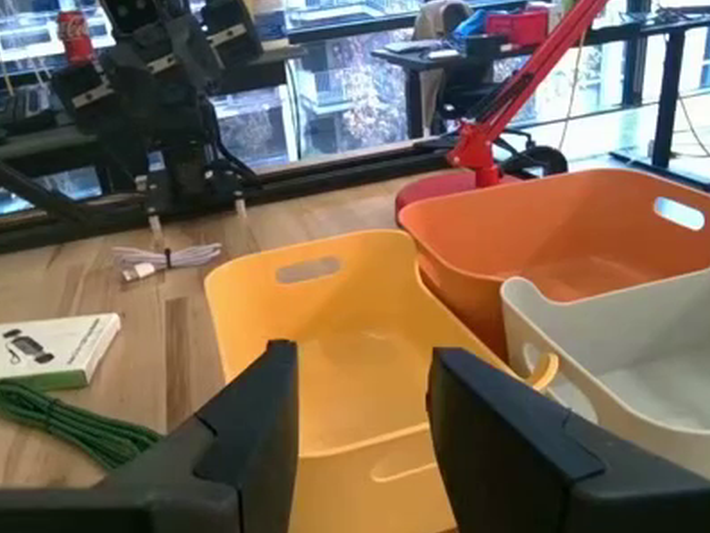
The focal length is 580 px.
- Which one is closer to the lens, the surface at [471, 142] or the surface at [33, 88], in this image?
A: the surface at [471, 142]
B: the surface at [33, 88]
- A
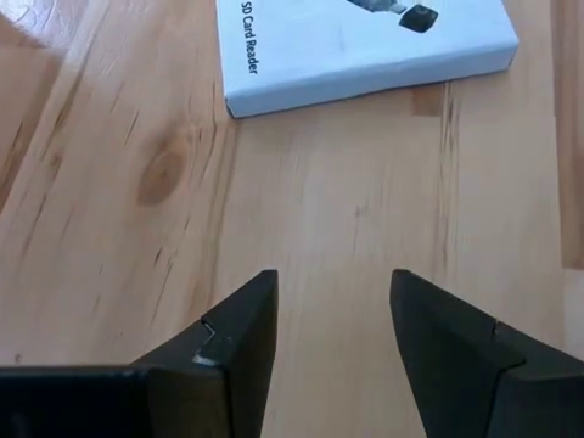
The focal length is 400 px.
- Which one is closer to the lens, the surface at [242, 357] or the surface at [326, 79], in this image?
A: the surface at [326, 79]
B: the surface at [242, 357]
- B
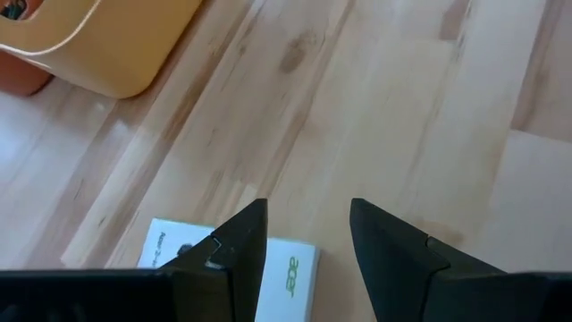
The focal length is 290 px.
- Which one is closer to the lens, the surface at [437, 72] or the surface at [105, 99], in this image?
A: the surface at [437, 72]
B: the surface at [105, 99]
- A
